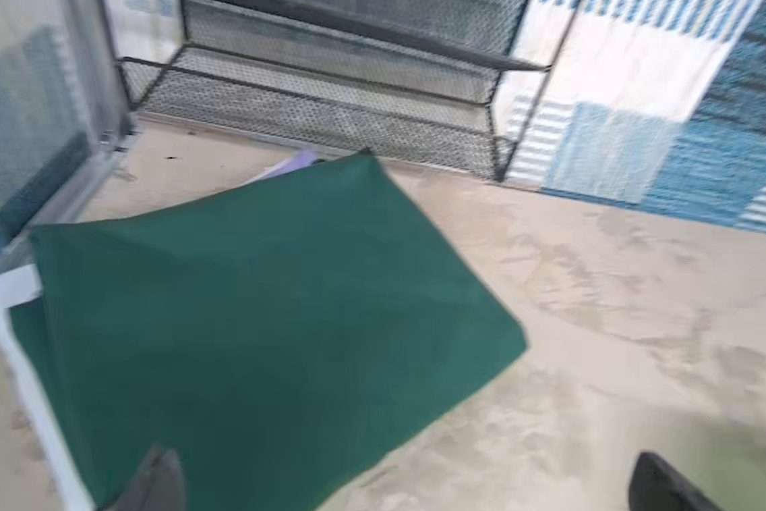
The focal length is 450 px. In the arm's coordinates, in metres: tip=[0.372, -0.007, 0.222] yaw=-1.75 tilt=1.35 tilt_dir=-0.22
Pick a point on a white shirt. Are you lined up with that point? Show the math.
White shirt: pixel (54, 438)
Going straight down, the gripper lands: below the image
Gap right in the image: about -0.156 m
Gap up in the image: about 0.075 m
Image right, in the arm's axes = (cos(yaw), sin(yaw)) = (cos(-1.75), sin(-1.75)) = (-0.178, -0.984)
Image up, in the arm's axes = (-sin(yaw), cos(yaw)) = (0.984, -0.178)
Move = gap right * image right + gap up * image up = -0.156 * (-0.178, -0.984) + 0.075 * (0.984, -0.178) = (0.102, 0.140) m
Goal = tip + move = (0.372, -0.007) + (0.102, 0.140) = (0.474, 0.133) m
Length of the move = sqrt(0.102^2 + 0.140^2) = 0.173 m
Lined up (within 0.02 m)? 0.173 >= 0.02, so no
